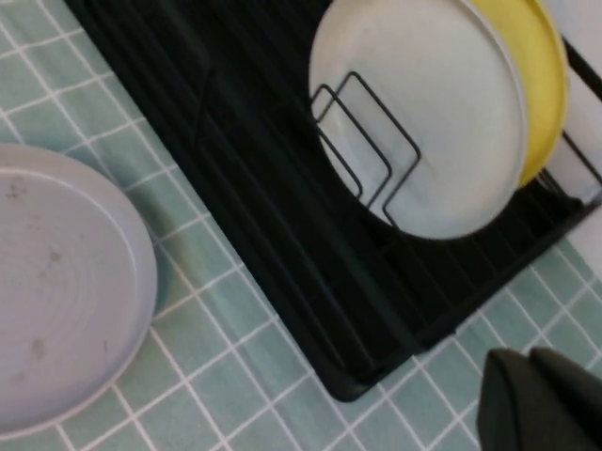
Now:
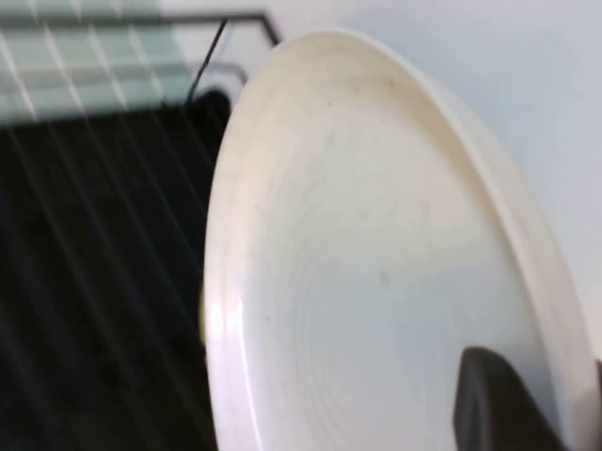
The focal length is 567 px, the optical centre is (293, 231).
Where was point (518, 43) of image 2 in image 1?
out of view
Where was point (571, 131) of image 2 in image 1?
out of view
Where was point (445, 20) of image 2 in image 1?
out of view
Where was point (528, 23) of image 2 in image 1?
out of view
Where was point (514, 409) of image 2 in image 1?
on the gripper
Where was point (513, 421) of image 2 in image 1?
on the gripper
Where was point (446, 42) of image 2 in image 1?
out of view
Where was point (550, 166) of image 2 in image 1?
out of view
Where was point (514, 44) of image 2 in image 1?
out of view
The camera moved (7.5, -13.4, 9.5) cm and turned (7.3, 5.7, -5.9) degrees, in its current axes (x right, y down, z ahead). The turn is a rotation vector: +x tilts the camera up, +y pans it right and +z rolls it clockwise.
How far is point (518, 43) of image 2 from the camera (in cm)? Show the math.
Match in image 1: out of view, so can't triangulate
Depth by eye ≈ 30.1 cm
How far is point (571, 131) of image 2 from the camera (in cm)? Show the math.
Match in image 1: out of view, so can't triangulate
Depth by eye ≈ 28.5 cm
